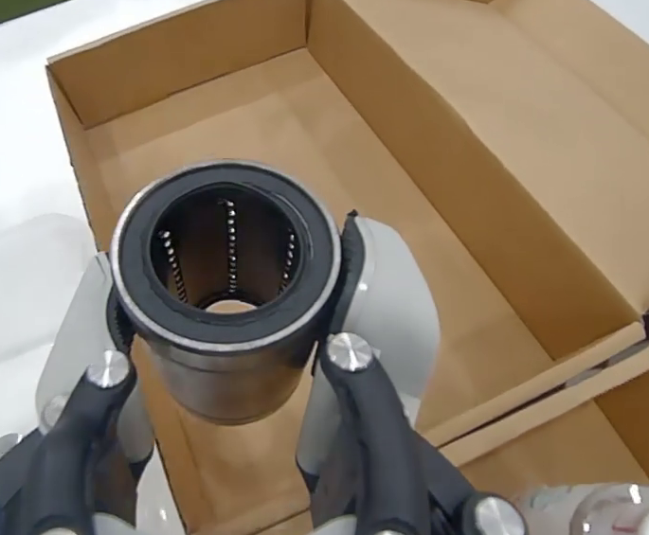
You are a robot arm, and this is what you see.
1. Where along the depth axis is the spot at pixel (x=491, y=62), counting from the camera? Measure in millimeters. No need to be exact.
335
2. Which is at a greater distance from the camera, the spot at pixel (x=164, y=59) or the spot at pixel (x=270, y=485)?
spot at pixel (x=164, y=59)
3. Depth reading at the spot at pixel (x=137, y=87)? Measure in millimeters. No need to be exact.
330
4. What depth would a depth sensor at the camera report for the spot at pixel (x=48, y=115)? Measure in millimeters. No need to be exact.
348
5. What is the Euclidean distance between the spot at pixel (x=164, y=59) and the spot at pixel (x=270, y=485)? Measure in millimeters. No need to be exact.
301
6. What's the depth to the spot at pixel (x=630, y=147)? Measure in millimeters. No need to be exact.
351
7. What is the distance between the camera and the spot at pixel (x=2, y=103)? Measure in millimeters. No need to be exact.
354
